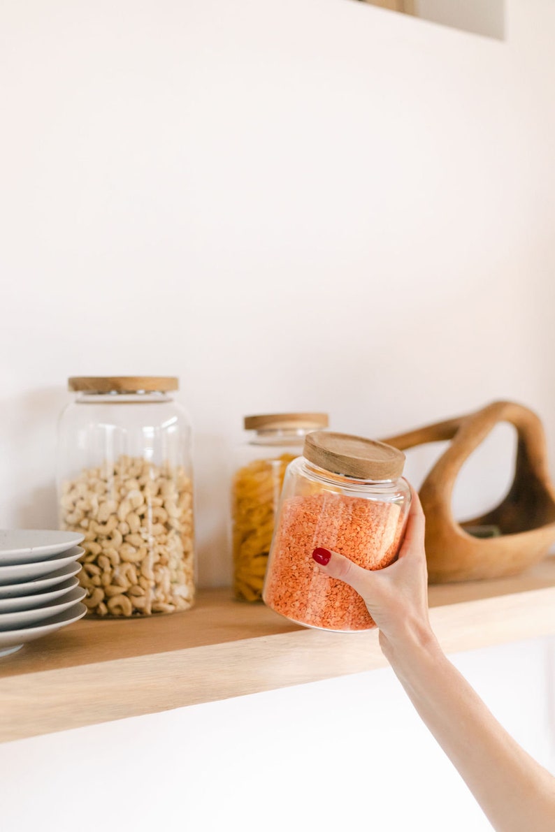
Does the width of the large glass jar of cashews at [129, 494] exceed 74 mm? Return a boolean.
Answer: true
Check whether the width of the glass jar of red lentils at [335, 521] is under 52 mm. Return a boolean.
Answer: false
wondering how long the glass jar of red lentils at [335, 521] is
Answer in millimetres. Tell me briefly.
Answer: I'd put the glass jar of red lentils at [335, 521] at 166 mm.
